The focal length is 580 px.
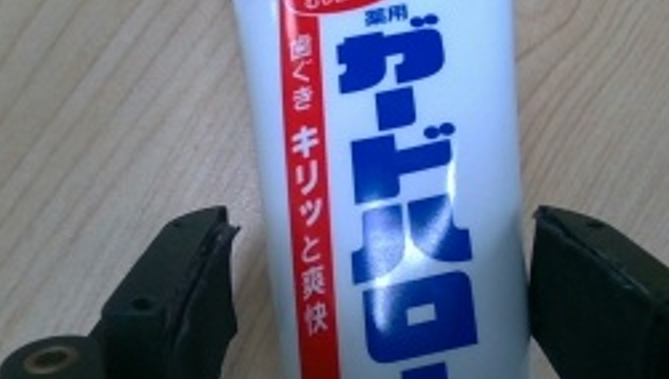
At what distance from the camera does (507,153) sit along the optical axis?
0.342 feet

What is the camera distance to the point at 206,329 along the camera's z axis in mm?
81

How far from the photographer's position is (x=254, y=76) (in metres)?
0.112

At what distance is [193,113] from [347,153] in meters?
0.043

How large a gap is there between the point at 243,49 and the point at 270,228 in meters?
0.041

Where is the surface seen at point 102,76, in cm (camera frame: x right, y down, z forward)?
(-5.1, -2.5, 12.8)

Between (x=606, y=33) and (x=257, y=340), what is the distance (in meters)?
0.102

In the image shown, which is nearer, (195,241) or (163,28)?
(195,241)

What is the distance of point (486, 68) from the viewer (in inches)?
4.26

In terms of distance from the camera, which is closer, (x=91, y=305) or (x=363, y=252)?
(x=363, y=252)

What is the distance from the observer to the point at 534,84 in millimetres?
129

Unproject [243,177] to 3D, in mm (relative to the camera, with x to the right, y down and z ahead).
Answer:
(-20, -2, 125)

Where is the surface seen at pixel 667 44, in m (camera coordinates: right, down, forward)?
(0.074, -0.032, 0.131)

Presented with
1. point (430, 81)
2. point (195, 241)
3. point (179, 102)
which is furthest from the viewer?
point (179, 102)

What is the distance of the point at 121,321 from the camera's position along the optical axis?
6.7 centimetres

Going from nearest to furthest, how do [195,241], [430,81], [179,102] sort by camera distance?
1. [195,241]
2. [430,81]
3. [179,102]

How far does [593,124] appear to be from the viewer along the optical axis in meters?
0.128

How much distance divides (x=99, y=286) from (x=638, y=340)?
10.0 centimetres

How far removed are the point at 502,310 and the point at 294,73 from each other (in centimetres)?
5.6

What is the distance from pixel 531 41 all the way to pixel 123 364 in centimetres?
10.8

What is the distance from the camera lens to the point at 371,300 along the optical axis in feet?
0.302

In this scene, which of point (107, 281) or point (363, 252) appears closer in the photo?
point (363, 252)

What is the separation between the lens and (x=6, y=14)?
0.425ft
